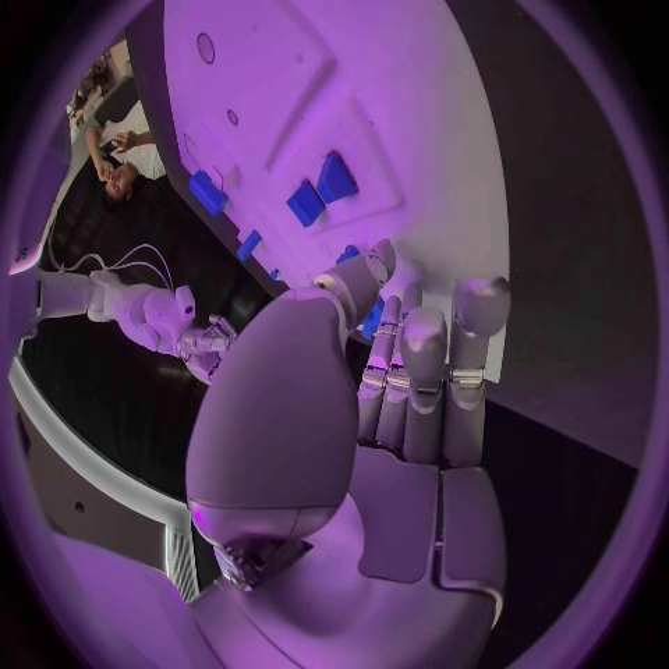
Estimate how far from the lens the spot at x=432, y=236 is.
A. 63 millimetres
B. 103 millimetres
B.
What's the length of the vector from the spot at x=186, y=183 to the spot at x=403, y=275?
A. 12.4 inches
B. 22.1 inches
B.
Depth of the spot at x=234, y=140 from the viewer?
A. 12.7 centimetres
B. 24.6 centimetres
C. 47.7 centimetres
A.
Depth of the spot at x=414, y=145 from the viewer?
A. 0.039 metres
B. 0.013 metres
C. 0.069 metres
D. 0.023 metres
C.
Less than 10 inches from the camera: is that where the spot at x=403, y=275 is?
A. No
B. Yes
B.
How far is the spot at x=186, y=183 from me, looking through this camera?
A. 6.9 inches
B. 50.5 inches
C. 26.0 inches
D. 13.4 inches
D.
